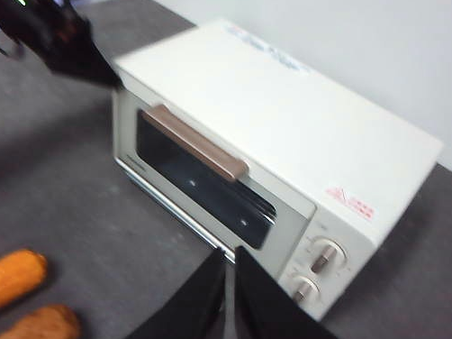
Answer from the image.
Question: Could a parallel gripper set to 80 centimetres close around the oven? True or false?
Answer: True.

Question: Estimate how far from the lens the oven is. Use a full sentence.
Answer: The oven is at a depth of 46.3 centimetres.

